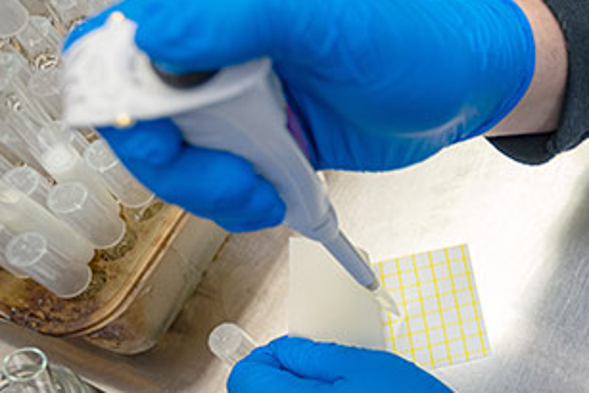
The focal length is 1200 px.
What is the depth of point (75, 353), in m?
0.58
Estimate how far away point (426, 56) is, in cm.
47.3
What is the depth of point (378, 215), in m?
0.61
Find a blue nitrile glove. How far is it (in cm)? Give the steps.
Location: (325, 69)
Endpoints: (102, 131), (532, 50)
Apparent size = √((532 − 102)² + (131 − 50)²) = 438 px
Physical size ≈ 16.6 cm
Distance from the camera = focal length × physical size / apparent size = 1200 × 16.6 / 438 = 45.5 cm
